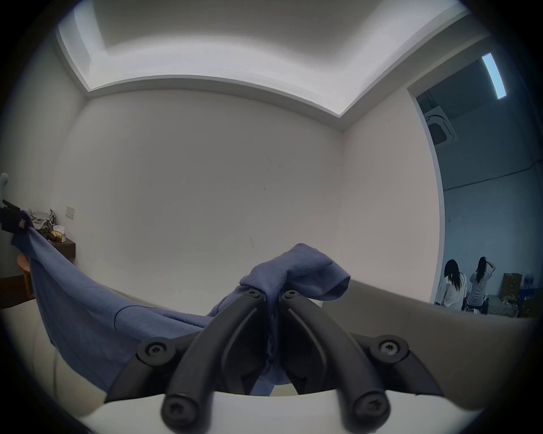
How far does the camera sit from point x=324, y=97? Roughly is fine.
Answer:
Around 1304 millimetres.
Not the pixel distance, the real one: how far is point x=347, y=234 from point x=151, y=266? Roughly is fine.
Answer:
Approximately 1480 millimetres.
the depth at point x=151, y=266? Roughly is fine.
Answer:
Estimated at 900 millimetres.
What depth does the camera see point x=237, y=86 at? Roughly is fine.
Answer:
It's 1073 millimetres away.
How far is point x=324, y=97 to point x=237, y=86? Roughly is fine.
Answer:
Approximately 881 millimetres.
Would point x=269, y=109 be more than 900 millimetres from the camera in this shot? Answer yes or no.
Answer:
yes
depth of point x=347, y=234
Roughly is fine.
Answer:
The camera is 1166 millimetres from point x=347, y=234.
